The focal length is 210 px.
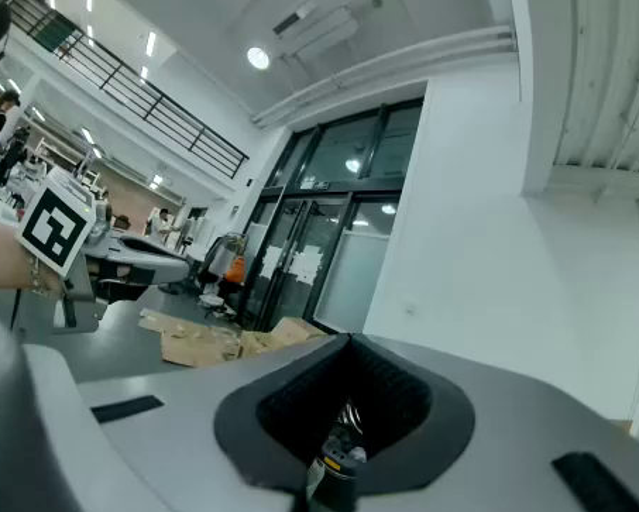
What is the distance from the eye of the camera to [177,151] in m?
4.047

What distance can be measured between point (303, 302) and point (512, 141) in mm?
3125

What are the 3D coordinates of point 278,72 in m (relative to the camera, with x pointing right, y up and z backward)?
(-1.098, 4.205, -3.913)

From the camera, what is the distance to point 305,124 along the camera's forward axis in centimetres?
455.5

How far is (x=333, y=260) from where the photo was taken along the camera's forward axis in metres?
2.840

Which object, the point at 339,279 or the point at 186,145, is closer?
the point at 339,279

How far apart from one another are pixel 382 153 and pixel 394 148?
201mm

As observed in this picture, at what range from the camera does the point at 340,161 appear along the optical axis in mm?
3564

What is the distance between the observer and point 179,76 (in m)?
3.623

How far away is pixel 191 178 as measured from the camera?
14.961 feet

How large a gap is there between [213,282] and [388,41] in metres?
5.706

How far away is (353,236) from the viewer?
109.31 inches

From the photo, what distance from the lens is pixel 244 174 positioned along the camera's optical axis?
5191 millimetres

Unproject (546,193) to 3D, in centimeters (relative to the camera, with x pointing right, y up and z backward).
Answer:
(186.5, 47.0, -111.9)

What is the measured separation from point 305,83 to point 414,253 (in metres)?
4.794

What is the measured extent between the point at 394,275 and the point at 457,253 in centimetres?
60.2

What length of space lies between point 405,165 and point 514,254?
1.932 metres

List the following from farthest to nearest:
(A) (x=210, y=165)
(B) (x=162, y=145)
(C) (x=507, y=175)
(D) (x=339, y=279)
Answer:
1. (A) (x=210, y=165)
2. (B) (x=162, y=145)
3. (D) (x=339, y=279)
4. (C) (x=507, y=175)

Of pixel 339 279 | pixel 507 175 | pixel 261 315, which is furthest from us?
pixel 261 315

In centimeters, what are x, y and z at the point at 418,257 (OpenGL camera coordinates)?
(88.1, -2.5, -177.4)

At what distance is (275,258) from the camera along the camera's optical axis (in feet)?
11.954

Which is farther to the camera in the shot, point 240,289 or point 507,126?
point 240,289

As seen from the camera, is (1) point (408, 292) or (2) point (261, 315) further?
(2) point (261, 315)
